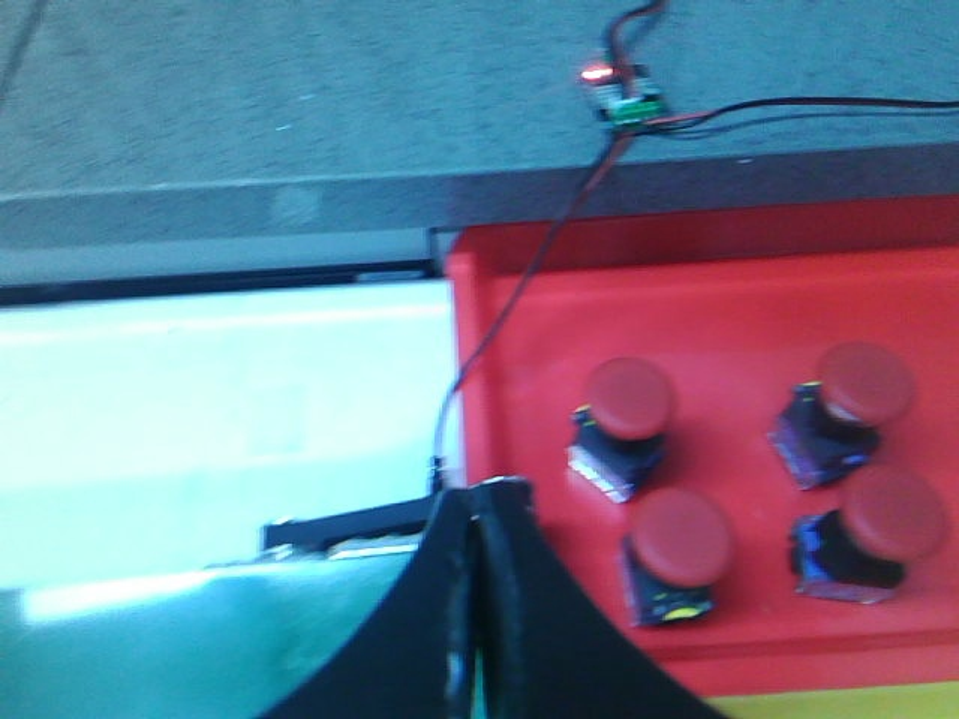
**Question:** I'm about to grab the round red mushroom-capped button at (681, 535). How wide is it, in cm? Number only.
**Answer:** 3.6

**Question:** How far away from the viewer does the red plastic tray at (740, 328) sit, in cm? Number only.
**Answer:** 41.7

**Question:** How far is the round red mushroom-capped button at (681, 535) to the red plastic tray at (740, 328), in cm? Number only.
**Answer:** 17.6

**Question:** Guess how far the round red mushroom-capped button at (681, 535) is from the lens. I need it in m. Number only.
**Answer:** 0.278

